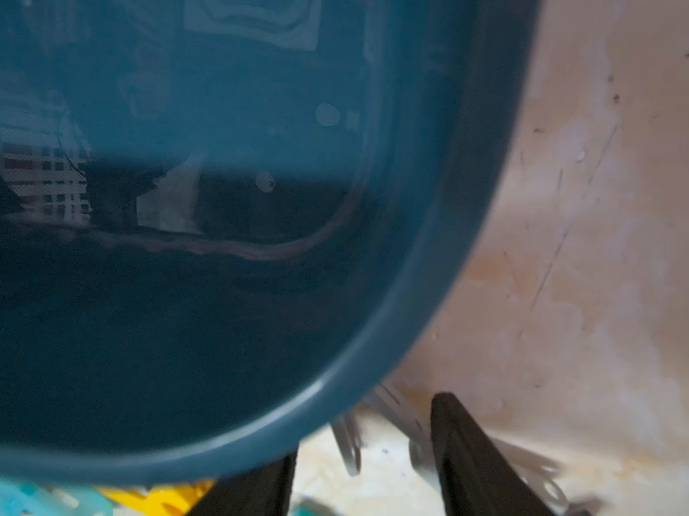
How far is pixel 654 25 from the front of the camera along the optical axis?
7.7 centimetres

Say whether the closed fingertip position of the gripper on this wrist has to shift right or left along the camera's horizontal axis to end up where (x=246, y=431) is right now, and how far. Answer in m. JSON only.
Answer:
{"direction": "left", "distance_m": 0.021}

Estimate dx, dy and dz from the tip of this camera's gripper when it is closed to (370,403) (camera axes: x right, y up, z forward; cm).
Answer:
(0.4, -0.1, 1.3)

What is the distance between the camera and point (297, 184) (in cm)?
9.4

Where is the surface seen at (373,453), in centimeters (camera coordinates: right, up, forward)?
(1.2, -7.0, 11.2)

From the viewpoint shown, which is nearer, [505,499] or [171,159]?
[505,499]

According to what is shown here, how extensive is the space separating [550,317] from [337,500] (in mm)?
105

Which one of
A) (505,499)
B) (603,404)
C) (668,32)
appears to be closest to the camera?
(505,499)

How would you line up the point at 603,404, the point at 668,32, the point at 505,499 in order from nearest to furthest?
the point at 505,499 → the point at 668,32 → the point at 603,404

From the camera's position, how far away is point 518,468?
10.7 centimetres

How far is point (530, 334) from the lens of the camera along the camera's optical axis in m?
0.097

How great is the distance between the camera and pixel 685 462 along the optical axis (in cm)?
9.9

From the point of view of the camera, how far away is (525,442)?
0.104 meters

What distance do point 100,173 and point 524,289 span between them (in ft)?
0.478

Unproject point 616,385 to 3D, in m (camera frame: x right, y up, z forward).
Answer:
(0.096, -0.042, 0.097)

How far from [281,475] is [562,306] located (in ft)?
0.331

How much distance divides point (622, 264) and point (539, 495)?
0.284ft

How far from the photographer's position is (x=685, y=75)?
0.255 feet

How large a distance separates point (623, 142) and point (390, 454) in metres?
0.126

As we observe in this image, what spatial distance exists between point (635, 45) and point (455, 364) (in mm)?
106

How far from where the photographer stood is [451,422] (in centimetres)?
7.7

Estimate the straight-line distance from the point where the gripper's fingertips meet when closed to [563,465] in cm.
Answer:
8.0

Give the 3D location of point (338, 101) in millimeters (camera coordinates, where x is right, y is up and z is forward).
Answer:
(-2, 45, 88)

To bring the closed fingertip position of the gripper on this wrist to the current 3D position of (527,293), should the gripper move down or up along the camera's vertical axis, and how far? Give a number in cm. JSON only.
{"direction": "up", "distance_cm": 3.9}

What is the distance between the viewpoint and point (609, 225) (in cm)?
8.7

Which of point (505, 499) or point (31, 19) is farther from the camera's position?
point (31, 19)

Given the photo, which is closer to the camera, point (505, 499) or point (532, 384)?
point (505, 499)
